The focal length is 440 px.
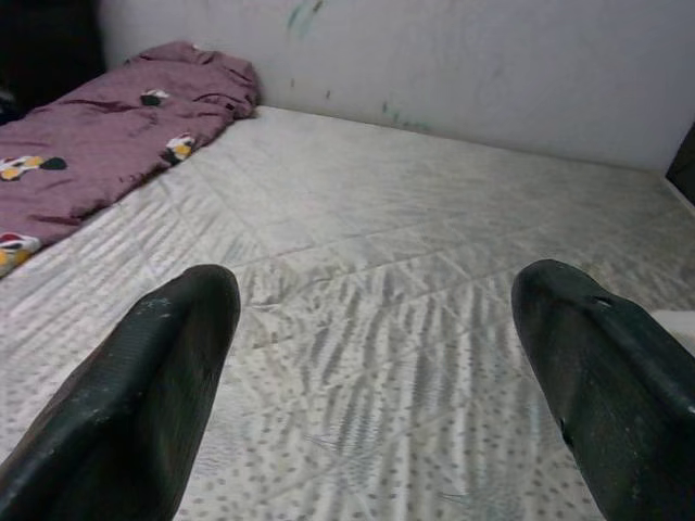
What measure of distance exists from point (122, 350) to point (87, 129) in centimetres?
122.9

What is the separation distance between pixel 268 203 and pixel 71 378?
34.17 inches

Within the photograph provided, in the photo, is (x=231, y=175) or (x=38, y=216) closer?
(x=38, y=216)

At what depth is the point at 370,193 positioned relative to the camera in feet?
3.245

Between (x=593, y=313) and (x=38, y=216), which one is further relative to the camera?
(x=38, y=216)

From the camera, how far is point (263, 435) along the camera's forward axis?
48.8cm

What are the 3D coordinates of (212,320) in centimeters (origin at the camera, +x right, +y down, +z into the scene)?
(-2.7, 1.2, 8.7)

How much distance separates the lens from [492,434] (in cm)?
51.7

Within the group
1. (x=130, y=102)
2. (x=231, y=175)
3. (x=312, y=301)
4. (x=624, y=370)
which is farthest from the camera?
(x=130, y=102)

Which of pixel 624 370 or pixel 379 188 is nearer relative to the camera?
pixel 624 370

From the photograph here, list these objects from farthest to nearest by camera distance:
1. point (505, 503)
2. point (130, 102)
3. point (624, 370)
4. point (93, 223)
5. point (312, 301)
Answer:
point (130, 102)
point (93, 223)
point (312, 301)
point (505, 503)
point (624, 370)

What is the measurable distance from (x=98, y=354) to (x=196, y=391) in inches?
0.74

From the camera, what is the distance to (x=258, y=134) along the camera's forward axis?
48.23 inches

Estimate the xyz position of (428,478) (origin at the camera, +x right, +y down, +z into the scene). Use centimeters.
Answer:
(8.2, 23.0, 46.6)

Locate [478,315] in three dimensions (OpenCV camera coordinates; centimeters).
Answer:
(19.9, 8.5, 68.8)

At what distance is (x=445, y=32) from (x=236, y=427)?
3.825 ft

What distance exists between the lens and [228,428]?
1.614 ft

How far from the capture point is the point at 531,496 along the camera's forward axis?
0.461 m

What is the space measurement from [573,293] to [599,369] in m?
0.016

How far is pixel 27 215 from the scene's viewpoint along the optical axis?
759mm

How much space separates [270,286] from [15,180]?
597mm

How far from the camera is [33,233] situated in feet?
2.372

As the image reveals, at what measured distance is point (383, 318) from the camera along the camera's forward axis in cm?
66.2
